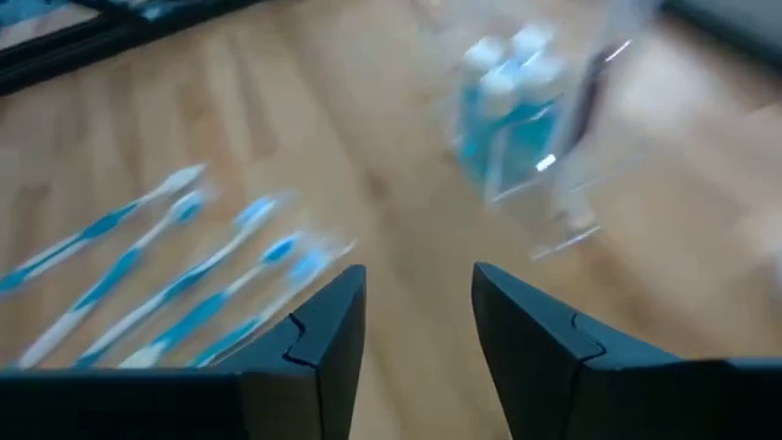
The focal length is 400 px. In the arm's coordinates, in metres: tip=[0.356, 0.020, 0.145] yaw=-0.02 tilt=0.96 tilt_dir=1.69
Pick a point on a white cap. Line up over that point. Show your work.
White cap: pixel (484, 55)
Spot straight below the gripper: (458, 392)
Gap right in the picture ≈ 0.039 m
Gap up in the picture ≈ 0.183 m
Picture right, in the arm's axes = (cos(yaw), sin(yaw)) = (cos(-0.02), sin(-0.02)) = (1.000, -0.020)
Picture up, in the arm's axes = (-sin(yaw), cos(yaw)) = (0.020, 1.000)
Move = gap right * picture right + gap up * picture up = 0.039 * (1.000, -0.020) + 0.183 * (0.020, 1.000) = (0.043, 0.182) m
Goal = tip + move = (0.356, 0.020) + (0.043, 0.182) = (0.399, 0.202) m
Distance to move = sqrt(0.043^2 + 0.182^2) = 0.187 m
Lined up already (within 0.02 m)? 0.187 >= 0.02, so no
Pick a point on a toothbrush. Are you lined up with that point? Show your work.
Toothbrush: pixel (186, 176)
Spot straight below the gripper: (458, 392)
Gap right in the picture ≈ -0.228 m
Gap up in the picture ≈ 0.186 m
Picture right, in the arm's axes = (cos(yaw), sin(yaw)) = (cos(-0.02), sin(-0.02)) = (1.000, -0.020)
Picture up, in the arm's axes = (-sin(yaw), cos(yaw)) = (0.020, 1.000)
Move = gap right * picture right + gap up * picture up = -0.228 * (1.000, -0.020) + 0.186 * (0.020, 1.000) = (-0.224, 0.191) m
Goal = tip + move = (0.356, 0.020) + (-0.224, 0.191) = (0.132, 0.211) m
Distance to move = sqrt((-0.224)^2 + 0.191^2) = 0.294 m
Lined up (within 0.02 m)? 0.294 >= 0.02, so no
